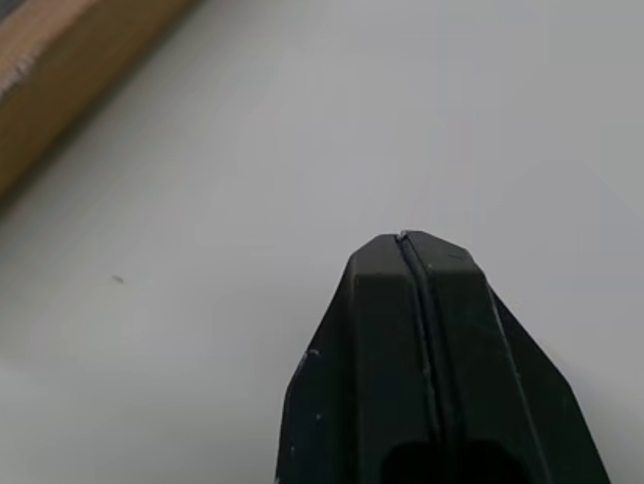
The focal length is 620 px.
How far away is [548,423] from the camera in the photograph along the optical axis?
0.202 feet

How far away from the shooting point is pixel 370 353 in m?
0.065

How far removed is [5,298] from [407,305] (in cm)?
7.9

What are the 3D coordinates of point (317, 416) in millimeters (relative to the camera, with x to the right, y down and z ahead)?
(0, 18, 63)

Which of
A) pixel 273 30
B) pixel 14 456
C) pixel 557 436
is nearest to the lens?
pixel 557 436

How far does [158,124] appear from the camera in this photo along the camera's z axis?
13.2 centimetres

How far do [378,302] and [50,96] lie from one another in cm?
8.1

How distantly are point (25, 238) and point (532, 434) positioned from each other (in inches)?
3.86

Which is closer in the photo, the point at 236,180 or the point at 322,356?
the point at 322,356

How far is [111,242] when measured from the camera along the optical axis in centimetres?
11.9

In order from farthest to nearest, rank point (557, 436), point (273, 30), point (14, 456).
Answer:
point (273, 30)
point (14, 456)
point (557, 436)

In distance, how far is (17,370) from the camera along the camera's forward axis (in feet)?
0.352

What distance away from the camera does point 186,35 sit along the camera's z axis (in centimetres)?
14.5

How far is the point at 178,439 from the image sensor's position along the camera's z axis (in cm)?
10.4

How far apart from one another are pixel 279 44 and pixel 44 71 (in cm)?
5.7

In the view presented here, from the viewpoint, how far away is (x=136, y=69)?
139 mm

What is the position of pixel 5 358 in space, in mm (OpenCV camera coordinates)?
(-54, 20, 108)

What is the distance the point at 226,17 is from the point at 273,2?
0.044ft

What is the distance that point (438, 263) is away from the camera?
0.076m

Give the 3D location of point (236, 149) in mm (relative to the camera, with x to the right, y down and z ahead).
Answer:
(-18, -20, 132)

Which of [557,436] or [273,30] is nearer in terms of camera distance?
[557,436]
